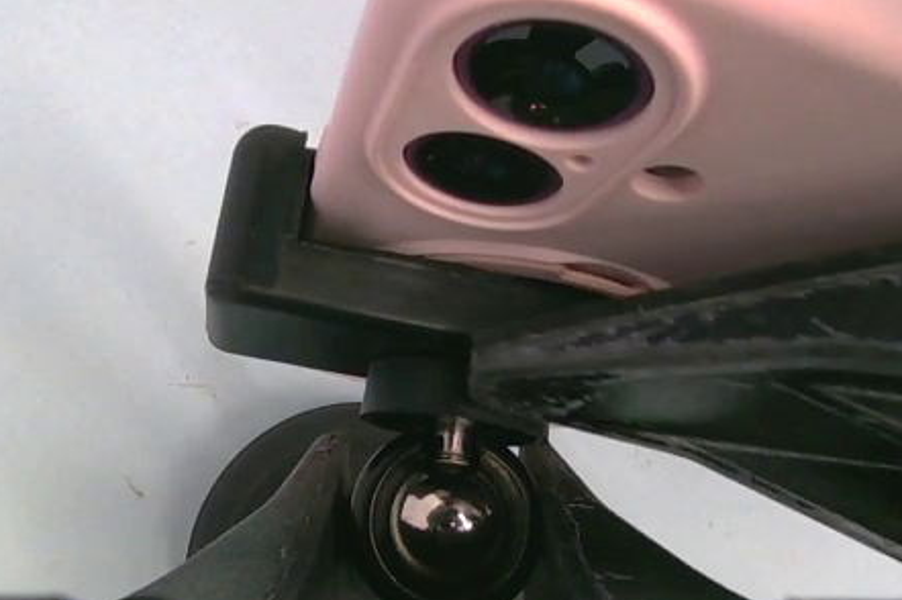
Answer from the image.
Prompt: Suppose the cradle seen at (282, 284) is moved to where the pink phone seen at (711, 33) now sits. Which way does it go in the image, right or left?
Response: right

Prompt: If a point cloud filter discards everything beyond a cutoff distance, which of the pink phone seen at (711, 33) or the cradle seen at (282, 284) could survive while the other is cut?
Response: the pink phone

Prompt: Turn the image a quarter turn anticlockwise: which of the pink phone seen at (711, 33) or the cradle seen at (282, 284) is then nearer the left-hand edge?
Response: the pink phone

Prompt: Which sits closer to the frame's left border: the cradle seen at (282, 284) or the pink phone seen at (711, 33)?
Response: the cradle

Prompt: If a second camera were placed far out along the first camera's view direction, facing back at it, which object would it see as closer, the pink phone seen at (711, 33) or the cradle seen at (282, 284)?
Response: the cradle

